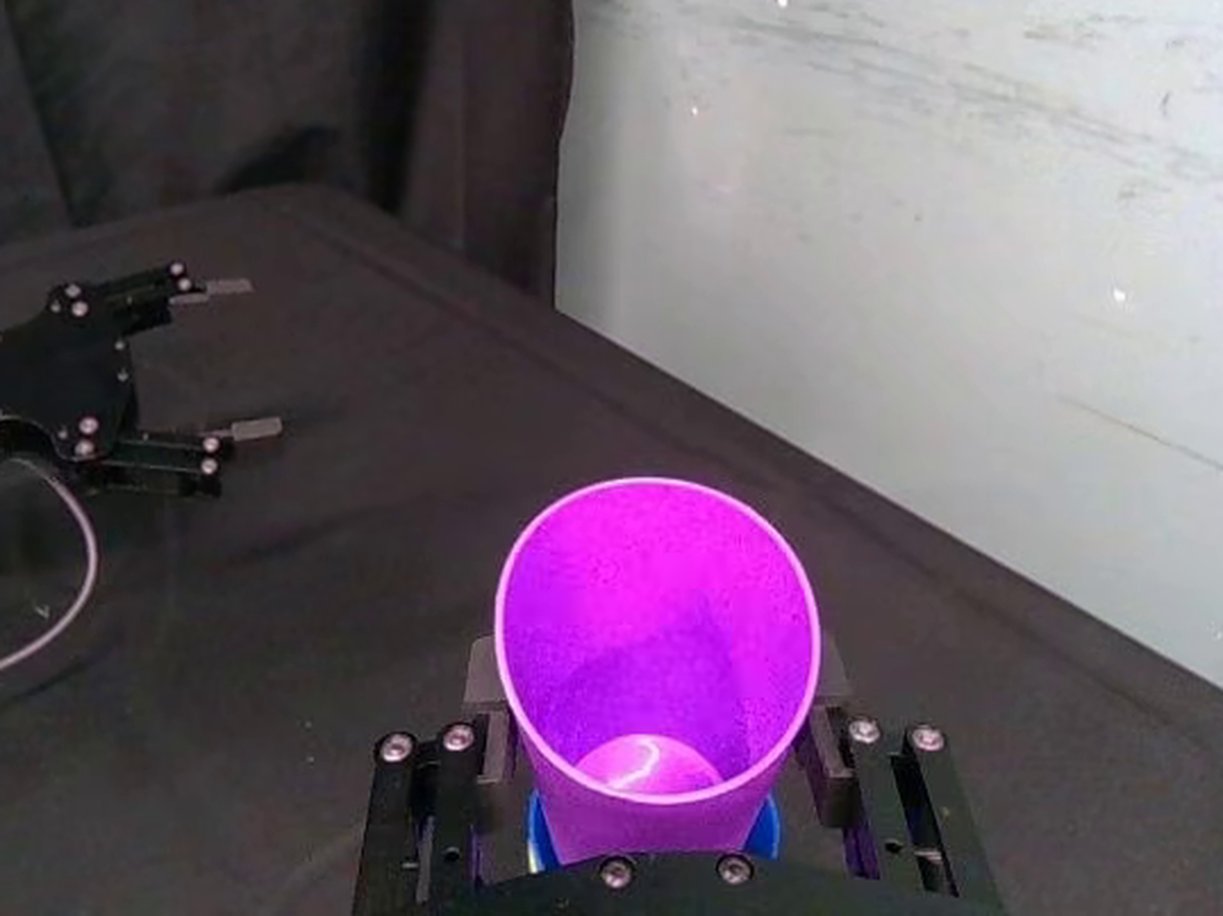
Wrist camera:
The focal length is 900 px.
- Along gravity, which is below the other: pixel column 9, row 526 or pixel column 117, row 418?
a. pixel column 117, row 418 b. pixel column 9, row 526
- b
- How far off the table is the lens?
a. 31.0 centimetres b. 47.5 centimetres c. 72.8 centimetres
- a
